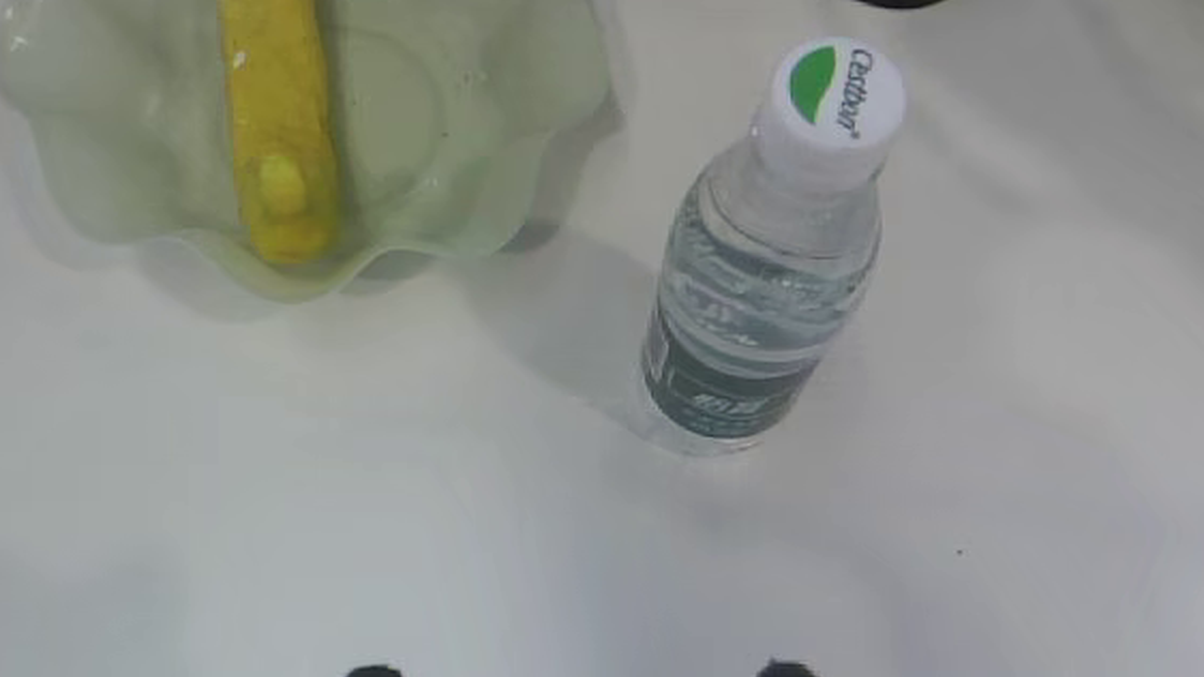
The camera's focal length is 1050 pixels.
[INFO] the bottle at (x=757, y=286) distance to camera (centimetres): 28.4
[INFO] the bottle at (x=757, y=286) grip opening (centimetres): 5.6
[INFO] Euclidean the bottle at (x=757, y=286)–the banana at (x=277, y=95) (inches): 8.5
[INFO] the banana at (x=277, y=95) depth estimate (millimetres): 397
